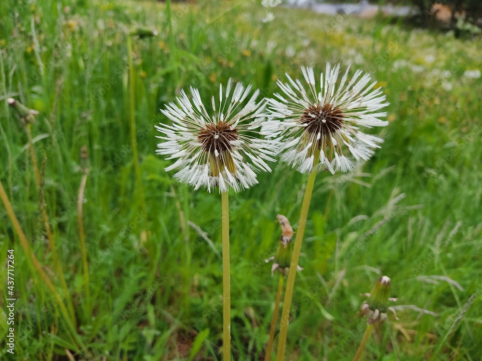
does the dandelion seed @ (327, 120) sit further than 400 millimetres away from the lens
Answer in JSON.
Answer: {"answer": false}
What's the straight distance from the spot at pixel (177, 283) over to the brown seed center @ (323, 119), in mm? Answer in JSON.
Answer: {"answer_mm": 168}
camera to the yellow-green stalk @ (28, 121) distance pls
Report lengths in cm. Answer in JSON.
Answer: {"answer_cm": 23.2}
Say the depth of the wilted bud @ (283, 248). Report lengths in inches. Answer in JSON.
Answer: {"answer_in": 8.3}
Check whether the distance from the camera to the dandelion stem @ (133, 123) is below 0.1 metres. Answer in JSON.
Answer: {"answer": false}
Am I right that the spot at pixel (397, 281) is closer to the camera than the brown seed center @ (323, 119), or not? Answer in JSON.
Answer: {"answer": false}
